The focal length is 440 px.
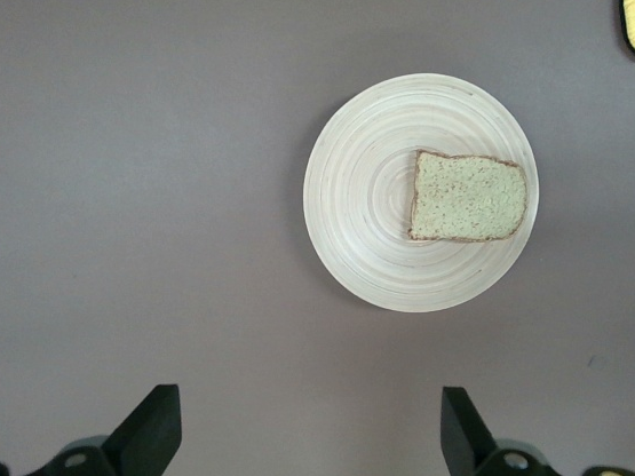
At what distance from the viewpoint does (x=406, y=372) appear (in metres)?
0.640

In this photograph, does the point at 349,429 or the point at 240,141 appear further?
the point at 349,429

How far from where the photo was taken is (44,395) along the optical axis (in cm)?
65.2

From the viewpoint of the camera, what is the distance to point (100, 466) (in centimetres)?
10.5

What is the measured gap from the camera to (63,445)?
0.665m

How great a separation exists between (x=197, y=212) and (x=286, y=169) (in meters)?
0.133

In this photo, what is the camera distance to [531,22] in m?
0.559

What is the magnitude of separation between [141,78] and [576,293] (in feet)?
2.173

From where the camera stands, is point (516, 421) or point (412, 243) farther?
point (516, 421)

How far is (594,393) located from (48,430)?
0.814 m

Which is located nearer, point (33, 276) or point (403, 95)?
point (403, 95)

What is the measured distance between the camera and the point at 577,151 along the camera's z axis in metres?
0.585

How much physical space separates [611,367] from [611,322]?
2.85 inches

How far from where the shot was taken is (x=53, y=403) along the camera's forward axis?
0.655 metres

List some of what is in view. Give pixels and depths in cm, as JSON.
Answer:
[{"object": "plate", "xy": [358, 195], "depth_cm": 58.0}]

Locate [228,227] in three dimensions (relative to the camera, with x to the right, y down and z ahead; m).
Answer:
(-0.121, -0.015, 0.609)

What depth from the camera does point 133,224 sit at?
0.609m

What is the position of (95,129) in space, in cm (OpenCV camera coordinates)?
(-28.8, -14.1, 59.0)
